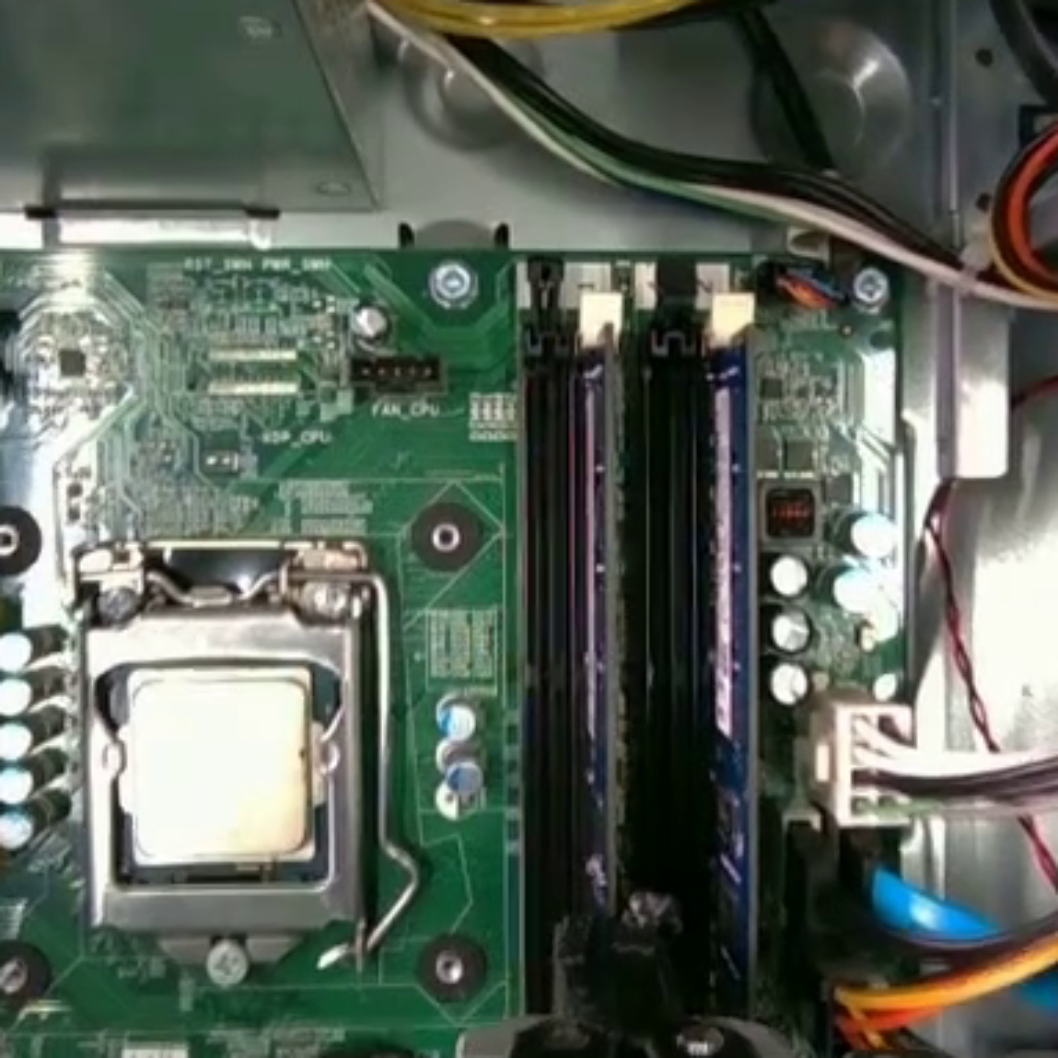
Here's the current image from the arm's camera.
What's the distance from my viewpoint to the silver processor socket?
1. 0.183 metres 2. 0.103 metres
1
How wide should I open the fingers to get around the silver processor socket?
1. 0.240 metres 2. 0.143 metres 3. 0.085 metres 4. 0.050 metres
4
